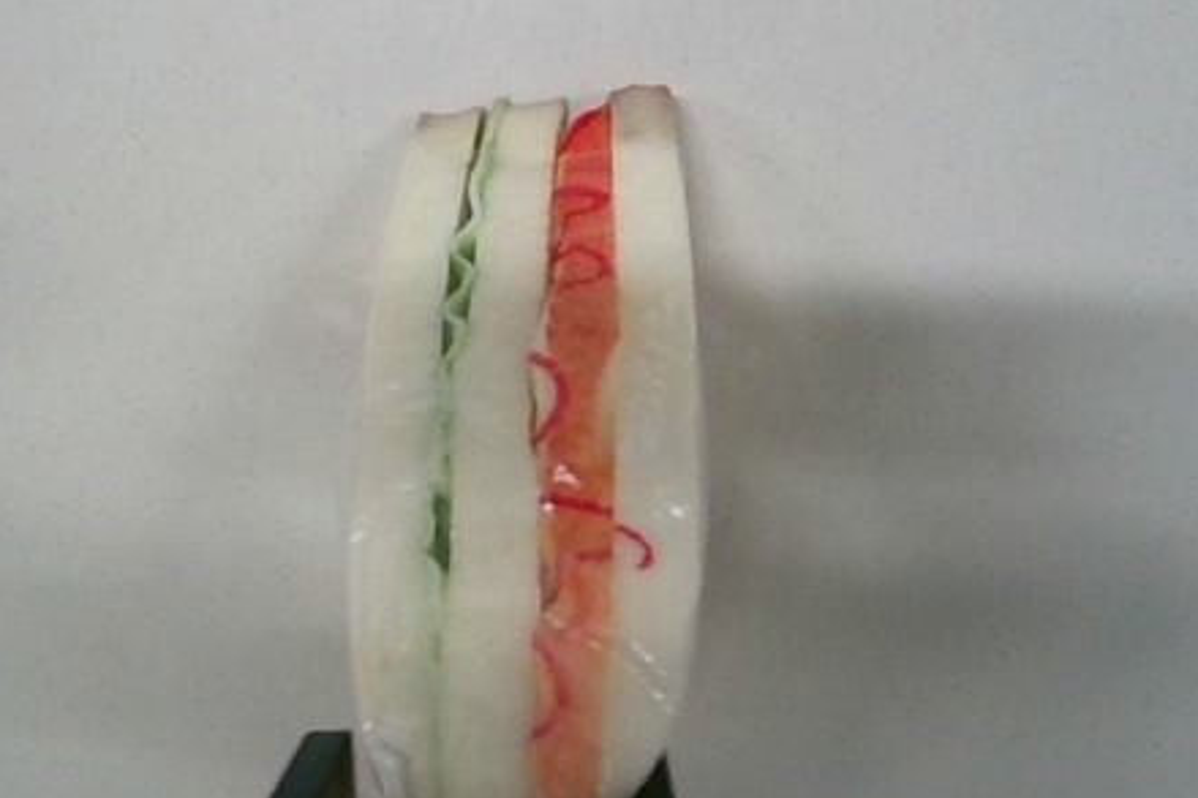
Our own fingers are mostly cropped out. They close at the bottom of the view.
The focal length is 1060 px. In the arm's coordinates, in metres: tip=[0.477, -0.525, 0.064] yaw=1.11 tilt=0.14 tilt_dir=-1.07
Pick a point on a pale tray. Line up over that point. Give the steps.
Pale tray: at (1104, 600)
Where the gripper would land: (487, 785)
Error right in the image: about 0.116 m
Error up in the image: about 0.007 m
Image right, in the arm's axes = (cos(yaw), sin(yaw)) = (cos(1.11), sin(1.11)) = (0.445, 0.896)
Image up, in the arm's axes = (-sin(yaw), cos(yaw)) = (-0.896, 0.445)
Move = error right * image right + error up * image up = 0.116 * (0.445, 0.896) + 0.007 * (-0.896, 0.445) = (0.045, 0.107) m
Target = tip + move = (0.477, -0.525) + (0.045, 0.107) = (0.522, -0.418) m
Length of the move = sqrt(0.045^2 + 0.107^2) = 0.116 m
Lined up before moving (within 0.02 m)? 0.116 >= 0.02, so no
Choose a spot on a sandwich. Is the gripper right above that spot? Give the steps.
Sandwich: at (526, 570)
Where the gripper would land: (487, 785)
Error right in the image: about 0.009 m
Error up in the image: about 0.043 m
Image right, in the arm's axes = (cos(yaw), sin(yaw)) = (cos(1.11), sin(1.11)) = (0.445, 0.896)
Image up, in the arm's axes = (-sin(yaw), cos(yaw)) = (-0.896, 0.445)
Move = error right * image right + error up * image up = 0.009 * (0.445, 0.896) + 0.043 * (-0.896, 0.445) = (-0.035, 0.027) m
Target = tip + move = (0.477, -0.525) + (-0.035, 0.027) = (0.442, -0.498) m
Length of the move = sqrt((-0.035)^2 + 0.027^2) = 0.044 m
Lined up (within 0.02 m)? 0.044 >= 0.02, so no
